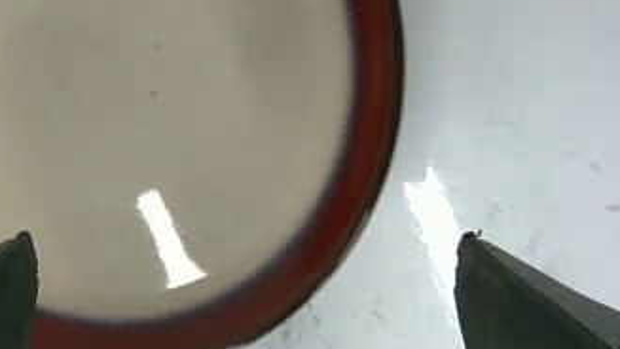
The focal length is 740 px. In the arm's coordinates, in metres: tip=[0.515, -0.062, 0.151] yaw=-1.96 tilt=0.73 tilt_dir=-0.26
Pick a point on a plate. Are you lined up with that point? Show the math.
Plate: pixel (80, 10)
Spot straight below the gripper: (276, 179)
Error right in the image: about -0.064 m
Error up in the image: about 0.054 m
Image right, in the arm's axes = (cos(yaw), sin(yaw)) = (cos(-1.96), sin(-1.96)) = (-0.379, -0.925)
Image up, in the arm's axes = (-sin(yaw), cos(yaw)) = (0.925, -0.379)
Move = error right * image right + error up * image up = -0.064 * (-0.379, -0.925) + 0.054 * (0.925, -0.379) = (0.074, 0.039) m
Goal = tip + move = (0.515, -0.062) + (0.074, 0.039) = (0.589, -0.023) m
Length of the move = sqrt(0.074^2 + 0.039^2) = 0.084 m
Lined up (within 0.02 m)? 0.084 >= 0.02, so no
